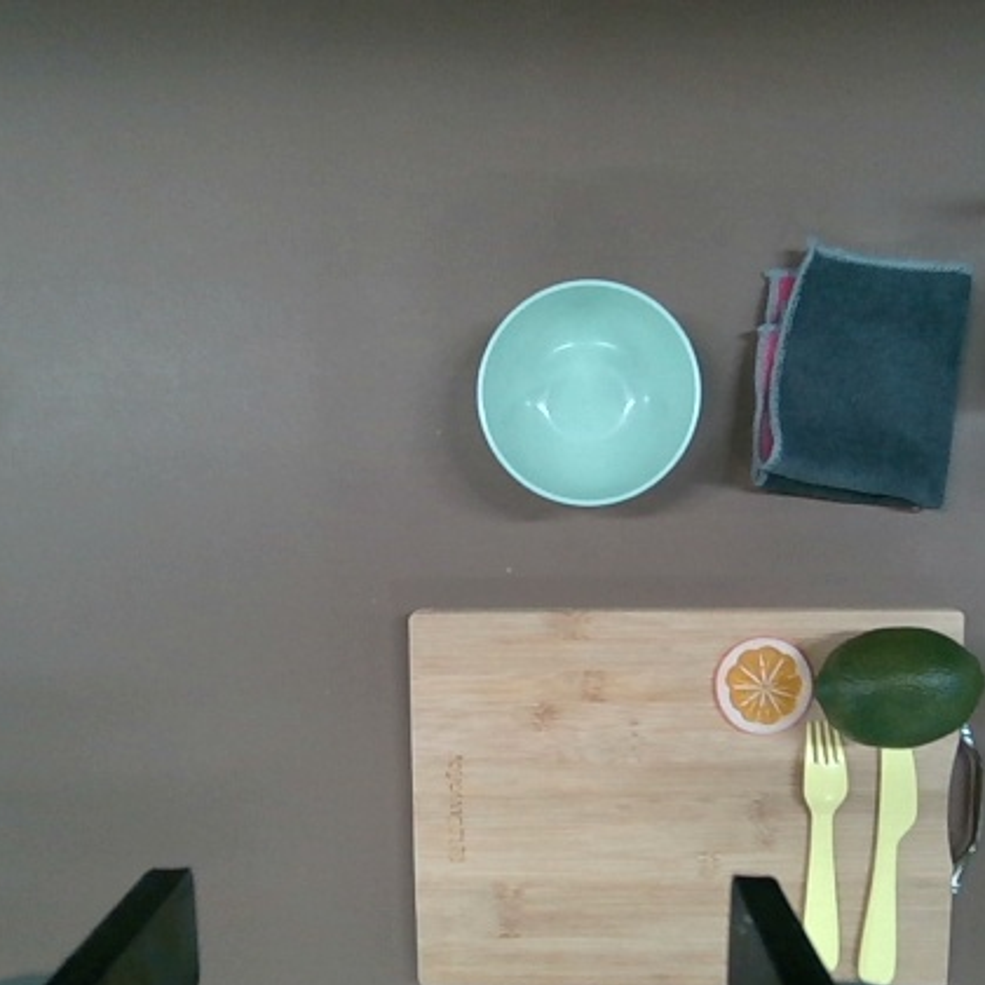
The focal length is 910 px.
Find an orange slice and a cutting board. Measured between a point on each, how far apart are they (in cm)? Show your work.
Orange slice: at (763, 685), depth ≈ 53.3 cm
Cutting board: at (596, 807), depth ≈ 54.9 cm
Gap across the image ≈ 12.3 cm
Depth gap = 54.9 − 53.3 = 1.6 cm
Straight-line distance = √(gap across the image² + depth gap²) = √(12.3² + 1.6²) = 12.4 cm
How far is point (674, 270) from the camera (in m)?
0.530
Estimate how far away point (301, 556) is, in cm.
55.4
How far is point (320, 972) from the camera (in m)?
0.579
